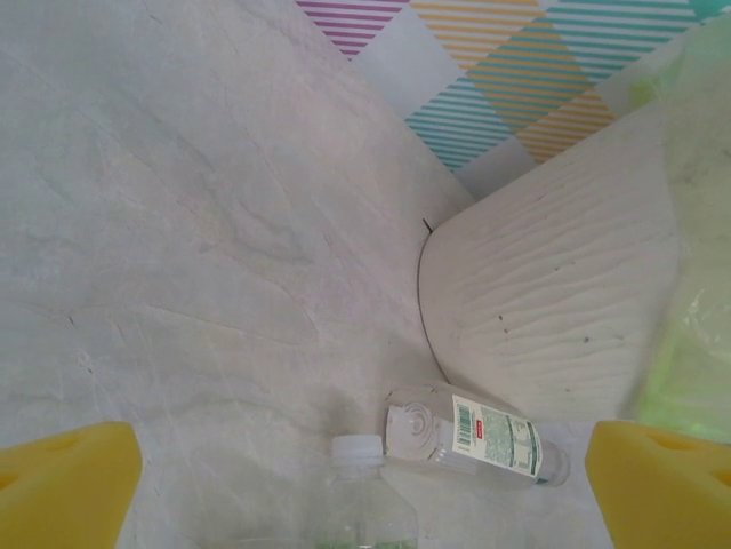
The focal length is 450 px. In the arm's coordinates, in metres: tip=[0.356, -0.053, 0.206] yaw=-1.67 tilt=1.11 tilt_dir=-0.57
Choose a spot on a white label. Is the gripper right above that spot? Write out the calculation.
White label: at (491, 435)
Where the gripper would land: (103, 479)
Offset right in the image ≈ 0.228 m
Offset up in the image ≈ 0.032 m
Image right, in the arm's axes = (cos(yaw), sin(yaw)) = (cos(-1.67), sin(-1.67)) = (-0.099, -0.995)
Image up, in the arm's axes = (-sin(yaw), cos(yaw)) = (0.995, -0.099)
Move = offset right × image right + offset up × image up = 0.228 × (-0.099, -0.995) + 0.032 × (0.995, -0.099) = (0.009, -0.230) m
New position = tip + move = (0.356, -0.053) + (0.009, -0.230) = (0.365, -0.283) m
Length of the move = √(0.009² + (-0.230)²) = 0.230 m
Lined up (within 0.02 m)? 0.230 ≥ 0.02, so no
